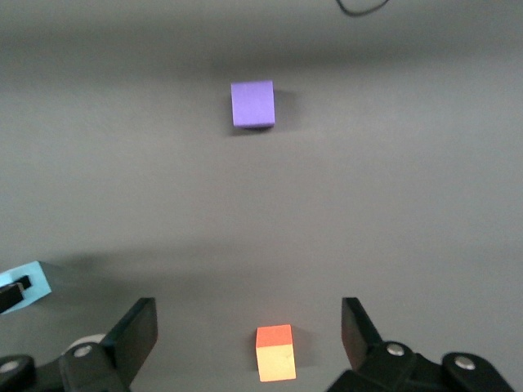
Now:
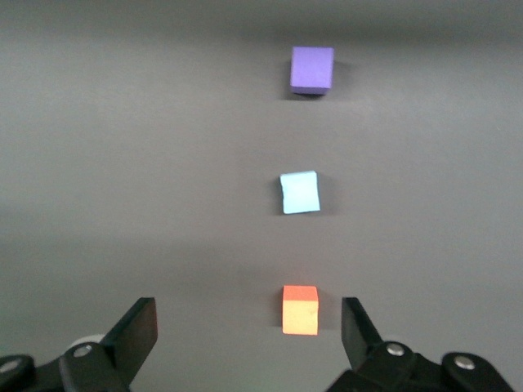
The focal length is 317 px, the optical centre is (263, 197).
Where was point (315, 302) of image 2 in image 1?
[289, 345]
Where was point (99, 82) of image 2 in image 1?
[29, 139]
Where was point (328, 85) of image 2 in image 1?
[272, 119]
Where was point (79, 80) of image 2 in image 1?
[7, 138]
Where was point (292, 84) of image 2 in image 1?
[235, 122]
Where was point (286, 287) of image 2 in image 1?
[259, 329]
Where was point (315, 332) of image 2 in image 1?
[293, 376]
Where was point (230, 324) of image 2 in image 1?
[206, 375]
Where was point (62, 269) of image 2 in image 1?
[14, 343]
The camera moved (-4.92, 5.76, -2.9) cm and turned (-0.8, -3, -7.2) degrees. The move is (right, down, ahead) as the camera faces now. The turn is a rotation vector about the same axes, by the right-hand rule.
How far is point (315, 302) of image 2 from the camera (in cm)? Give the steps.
In image 1: (289, 345)
Lens distortion: small
With the camera's turn undone = (289, 345) rotated by (0.8, 3, 7.2) degrees = (287, 343)
Shift in y = 343 - 302 = 41 px
Pixels from centre = 343 - 197 = 146 px
Depth = (focal length * move down - pixels from centre * move ahead) / shift = (317 * 5.76 - 146 * (-2.9)) / 41 = (1825.92 - (-423.4)) / 41 = 2249.32 / 41 = 54.9 cm
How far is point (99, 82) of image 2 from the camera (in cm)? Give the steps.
In image 1: (29, 139)
Lens distortion: small
With the camera's turn undone = (29, 139) rotated by (0.8, 3, 7.2) degrees = (62, 110)
Shift in x = 62 - 99 = -37 px
Pixels from centre = 62 - 263 = -201 px
Depth = (focal length * move right - pixels from centre * move ahead) / shift = (317 * (-4.92) - (-201) * (-2.9)) / (-37) = (-1559.64 - 582.9) / (-37) = -2142.54 / (-37) = 57.9 cm
